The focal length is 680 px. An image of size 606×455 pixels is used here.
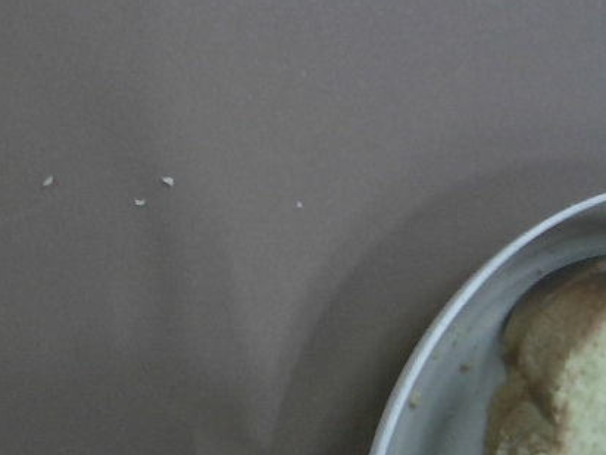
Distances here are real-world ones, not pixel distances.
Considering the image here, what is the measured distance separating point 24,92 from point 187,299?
6.4cm

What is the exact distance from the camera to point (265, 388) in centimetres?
18.0

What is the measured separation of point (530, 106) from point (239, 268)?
4.02 inches

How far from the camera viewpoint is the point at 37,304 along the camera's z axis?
6.42 inches

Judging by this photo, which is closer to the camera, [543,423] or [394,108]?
[543,423]

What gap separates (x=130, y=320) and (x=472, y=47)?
12.4cm

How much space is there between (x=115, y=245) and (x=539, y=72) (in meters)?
0.14

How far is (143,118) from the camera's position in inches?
6.76

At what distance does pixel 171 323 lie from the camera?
0.17 meters

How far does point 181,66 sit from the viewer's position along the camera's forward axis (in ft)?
0.57

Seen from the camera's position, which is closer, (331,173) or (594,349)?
(594,349)

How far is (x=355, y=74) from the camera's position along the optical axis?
0.19 meters

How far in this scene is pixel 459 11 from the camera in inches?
7.91

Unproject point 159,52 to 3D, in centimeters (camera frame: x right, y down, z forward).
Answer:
(-3.6, -4.4, 17.3)

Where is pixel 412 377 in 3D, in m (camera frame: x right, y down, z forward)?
(0.026, 0.035, 0.162)

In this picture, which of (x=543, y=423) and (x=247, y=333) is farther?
(x=247, y=333)

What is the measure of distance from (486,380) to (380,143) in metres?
0.07

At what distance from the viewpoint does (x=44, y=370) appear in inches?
6.43

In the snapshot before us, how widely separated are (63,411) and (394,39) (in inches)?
5.19

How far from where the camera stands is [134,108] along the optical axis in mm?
171

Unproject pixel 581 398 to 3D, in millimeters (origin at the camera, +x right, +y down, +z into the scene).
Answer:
(63, 39, 154)
